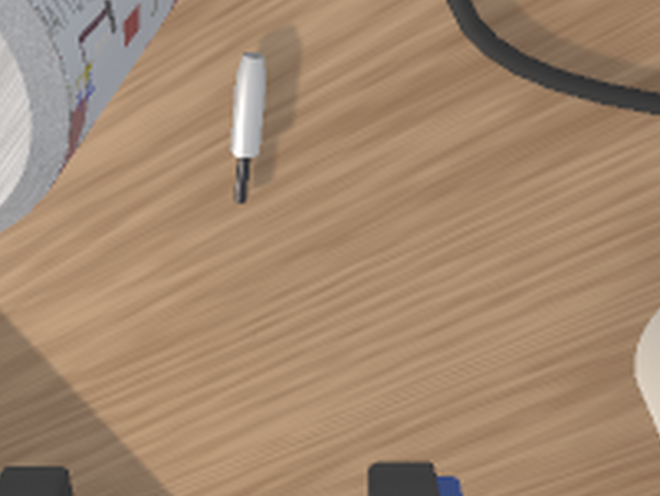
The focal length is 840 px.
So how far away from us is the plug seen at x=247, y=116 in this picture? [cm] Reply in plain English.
The distance between the lens and the plug seen at x=247, y=116 is 25.0 cm.
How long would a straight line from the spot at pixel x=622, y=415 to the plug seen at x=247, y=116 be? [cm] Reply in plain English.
The plug seen at x=247, y=116 lies at a distance from the spot at pixel x=622, y=415 of about 18.2 cm.
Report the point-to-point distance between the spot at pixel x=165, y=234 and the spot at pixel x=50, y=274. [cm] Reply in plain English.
The spot at pixel x=165, y=234 and the spot at pixel x=50, y=274 are 4.5 cm apart.
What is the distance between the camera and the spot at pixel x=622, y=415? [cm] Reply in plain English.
The distance between the lens and the spot at pixel x=622, y=415 is 31.9 cm.
